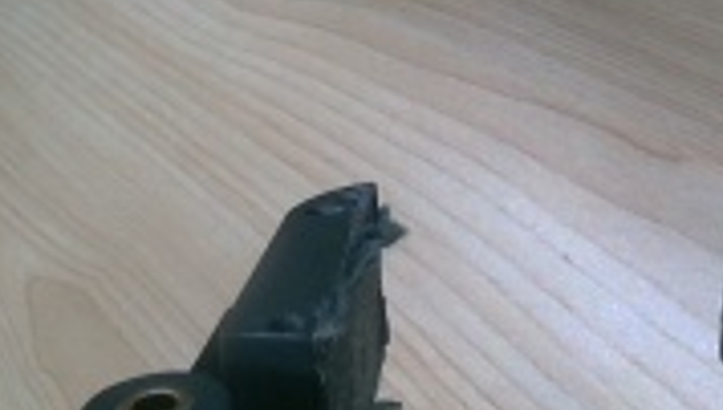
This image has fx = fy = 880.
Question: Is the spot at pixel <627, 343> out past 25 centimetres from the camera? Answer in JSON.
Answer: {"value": false}

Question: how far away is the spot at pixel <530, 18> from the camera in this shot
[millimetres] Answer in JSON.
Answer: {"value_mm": 239}

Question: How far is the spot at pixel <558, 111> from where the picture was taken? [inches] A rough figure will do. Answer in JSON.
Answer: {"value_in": 9}

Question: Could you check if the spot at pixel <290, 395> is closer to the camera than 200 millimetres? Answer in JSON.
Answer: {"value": true}

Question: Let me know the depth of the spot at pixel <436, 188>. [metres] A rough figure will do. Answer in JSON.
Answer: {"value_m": 0.22}

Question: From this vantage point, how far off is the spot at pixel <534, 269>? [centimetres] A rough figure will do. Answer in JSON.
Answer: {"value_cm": 20}

